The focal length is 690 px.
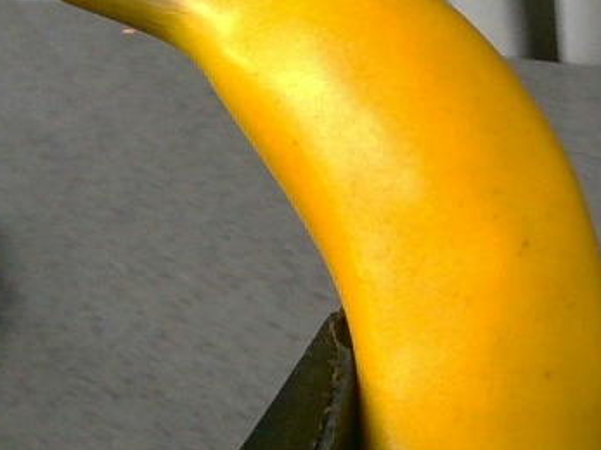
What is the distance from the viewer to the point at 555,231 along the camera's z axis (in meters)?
0.077

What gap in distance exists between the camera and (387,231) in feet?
0.261

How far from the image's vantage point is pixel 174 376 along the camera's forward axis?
35.2cm

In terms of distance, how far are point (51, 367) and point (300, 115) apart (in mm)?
335

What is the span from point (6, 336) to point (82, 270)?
0.051m

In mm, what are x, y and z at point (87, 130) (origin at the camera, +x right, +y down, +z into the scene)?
(-146, -66, 497)

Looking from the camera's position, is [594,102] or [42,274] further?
[42,274]

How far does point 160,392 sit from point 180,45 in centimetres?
27.6

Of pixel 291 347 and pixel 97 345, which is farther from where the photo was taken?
pixel 97 345

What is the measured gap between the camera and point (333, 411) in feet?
0.256

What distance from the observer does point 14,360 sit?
39.4 centimetres

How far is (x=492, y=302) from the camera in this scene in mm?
74

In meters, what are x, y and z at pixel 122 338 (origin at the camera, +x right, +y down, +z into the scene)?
(-0.091, 0.058, 0.378)

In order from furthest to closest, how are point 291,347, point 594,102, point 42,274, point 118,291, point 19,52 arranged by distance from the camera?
point 19,52 → point 42,274 → point 118,291 → point 594,102 → point 291,347

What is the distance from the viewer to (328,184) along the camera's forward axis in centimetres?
8.4

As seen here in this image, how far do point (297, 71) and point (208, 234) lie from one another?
1.045 feet

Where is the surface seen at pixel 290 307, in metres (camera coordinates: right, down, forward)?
(-0.004, 0.040, 0.351)

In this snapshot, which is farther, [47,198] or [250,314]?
[47,198]

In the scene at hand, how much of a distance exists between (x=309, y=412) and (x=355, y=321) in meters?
0.012

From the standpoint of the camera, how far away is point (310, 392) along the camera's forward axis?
0.081m

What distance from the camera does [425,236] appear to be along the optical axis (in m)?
0.077

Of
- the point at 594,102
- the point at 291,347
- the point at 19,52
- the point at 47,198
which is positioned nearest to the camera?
the point at 291,347
